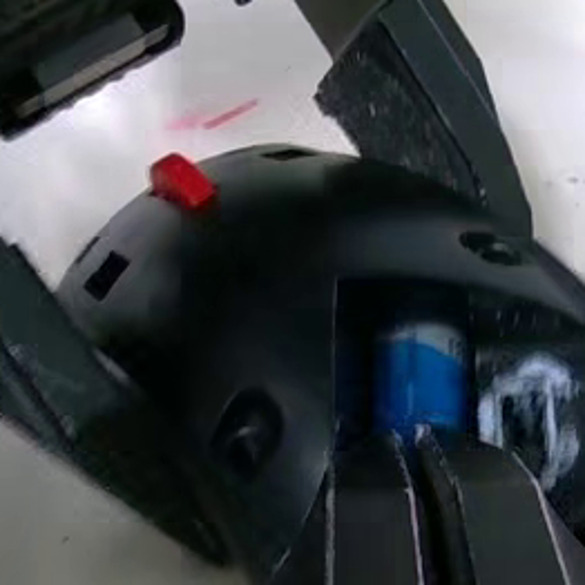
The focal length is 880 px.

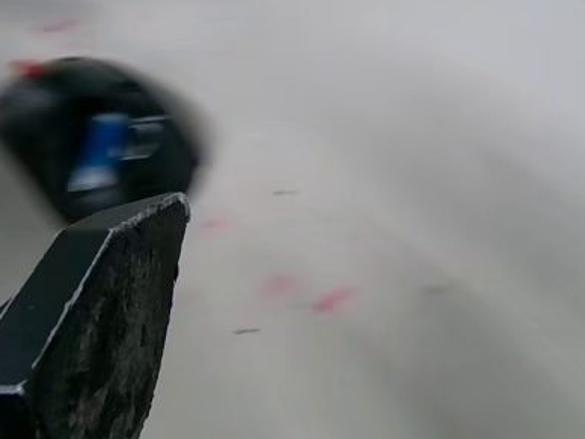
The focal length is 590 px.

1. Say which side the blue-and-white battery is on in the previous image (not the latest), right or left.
Right
